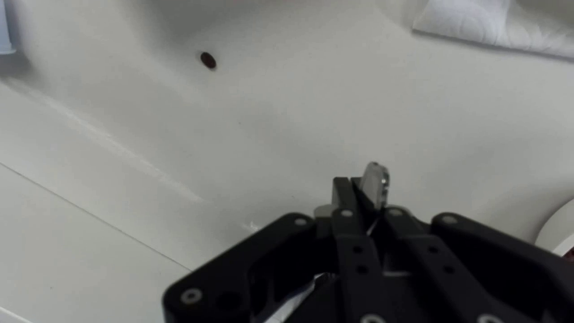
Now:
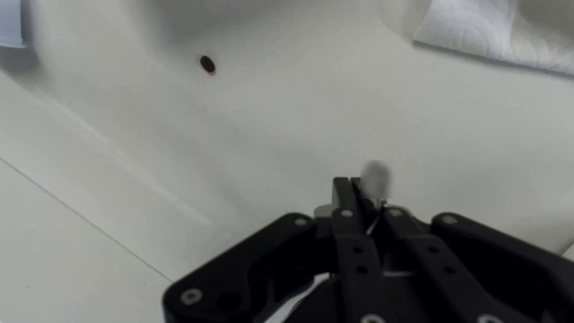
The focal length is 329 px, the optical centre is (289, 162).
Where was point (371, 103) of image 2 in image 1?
[372, 91]
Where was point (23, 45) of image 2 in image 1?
[13, 49]
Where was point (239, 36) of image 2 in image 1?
[238, 30]
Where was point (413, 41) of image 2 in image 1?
[412, 30]
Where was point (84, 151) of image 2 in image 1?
[87, 151]
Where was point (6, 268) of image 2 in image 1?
[20, 266]
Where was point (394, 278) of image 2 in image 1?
on the gripper
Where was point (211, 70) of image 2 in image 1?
[212, 65]
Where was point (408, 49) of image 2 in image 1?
[407, 38]
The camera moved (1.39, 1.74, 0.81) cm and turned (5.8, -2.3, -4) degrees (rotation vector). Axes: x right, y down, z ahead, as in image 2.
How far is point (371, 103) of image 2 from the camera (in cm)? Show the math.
Same point in image 1: (372, 91)
Lens distortion: small
Corrected for the turn = (372, 91) rotated by (-5.8, 2.3, 4) degrees = (388, 131)
Shift in y = 131 - 103 = 28 px
Pixels from centre = 131 - 162 = -31 px
Depth = (focal length × move down - pixels from centre × move ahead) / shift = (329 × 1.74 - (-31) × 0.81) / 28 = (572.46 - (-25.11)) / 28 = 597.57 / 28 = 21.3 cm
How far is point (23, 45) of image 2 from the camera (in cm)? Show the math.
Same point in image 1: (13, 49)
Lens distortion: small
Corrected for the turn = (13, 49) rotated by (-5.8, 2.3, 4) degrees = (50, 71)
Shift in x = 50 - 23 = 27 px
Pixels from centre = 50 - 289 = -239 px
Depth = (focal length × move right - pixels from centre × move ahead) / shift = (329 × 1.39 - (-239) × 0.81) / 27 = (457.31 - (-193.59)) / 27 = 650.9 / 27 = 24.1 cm
